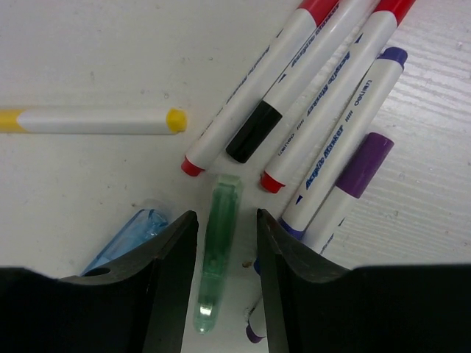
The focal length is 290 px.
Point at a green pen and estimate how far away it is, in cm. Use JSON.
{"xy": [218, 272], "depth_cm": 15.3}
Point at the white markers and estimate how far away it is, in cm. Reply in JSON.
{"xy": [324, 140], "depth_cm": 13.8}
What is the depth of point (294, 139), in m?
0.136
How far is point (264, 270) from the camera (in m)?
0.109
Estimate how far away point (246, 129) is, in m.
0.139
